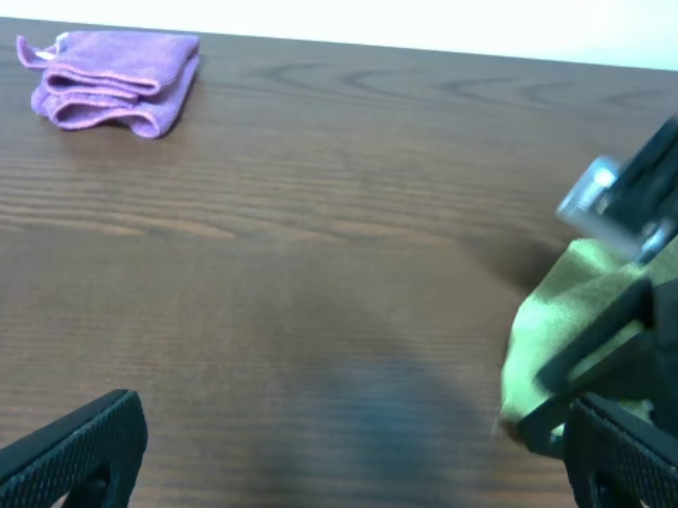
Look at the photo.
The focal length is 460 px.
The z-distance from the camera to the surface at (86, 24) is 557 mm.
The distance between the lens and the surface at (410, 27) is 577 mm.
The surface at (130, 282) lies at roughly 283 mm from the camera.
